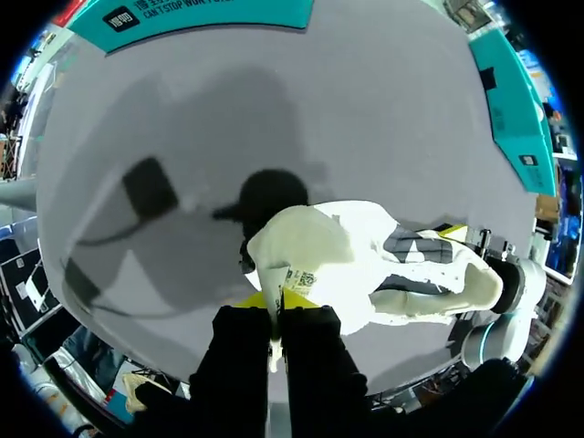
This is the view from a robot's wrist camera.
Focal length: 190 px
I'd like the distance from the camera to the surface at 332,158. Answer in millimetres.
186 millimetres

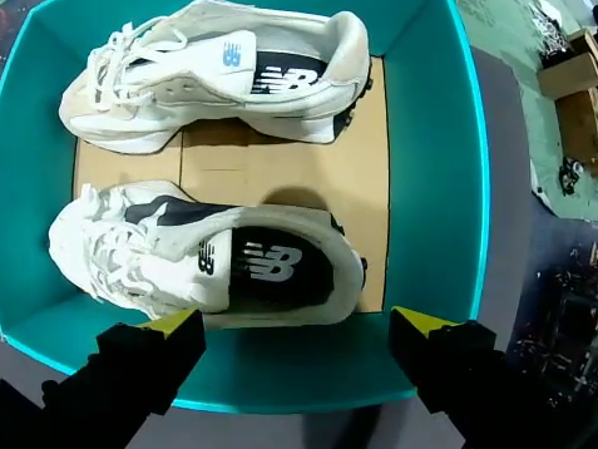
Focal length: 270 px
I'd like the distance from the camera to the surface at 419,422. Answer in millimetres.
303 millimetres

